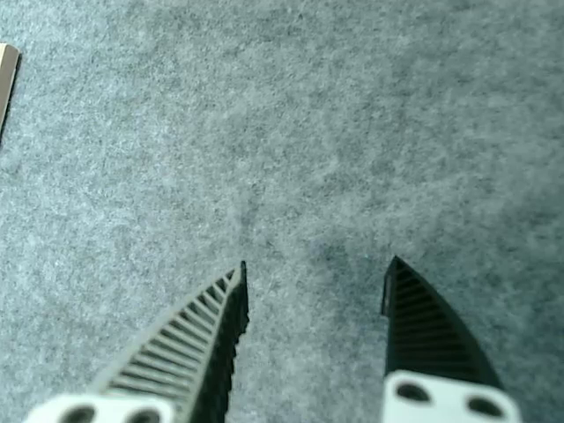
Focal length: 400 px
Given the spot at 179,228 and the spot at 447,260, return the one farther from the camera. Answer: spot at 179,228
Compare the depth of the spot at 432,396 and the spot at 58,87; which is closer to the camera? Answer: spot at 432,396
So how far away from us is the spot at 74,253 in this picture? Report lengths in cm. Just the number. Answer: 20.3
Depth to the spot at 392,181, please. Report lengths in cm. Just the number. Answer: 14.2
